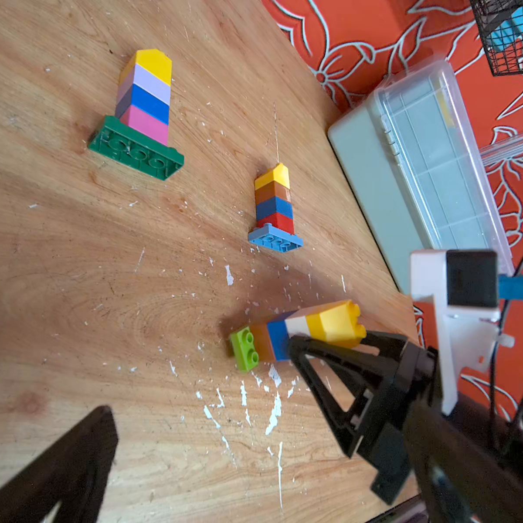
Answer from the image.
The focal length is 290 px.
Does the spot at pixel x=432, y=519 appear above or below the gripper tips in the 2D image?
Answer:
below
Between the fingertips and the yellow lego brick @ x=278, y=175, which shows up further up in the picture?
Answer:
the yellow lego brick @ x=278, y=175
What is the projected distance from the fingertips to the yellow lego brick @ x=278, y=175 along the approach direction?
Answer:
about 29.2 cm
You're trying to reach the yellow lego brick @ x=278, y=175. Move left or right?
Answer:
right
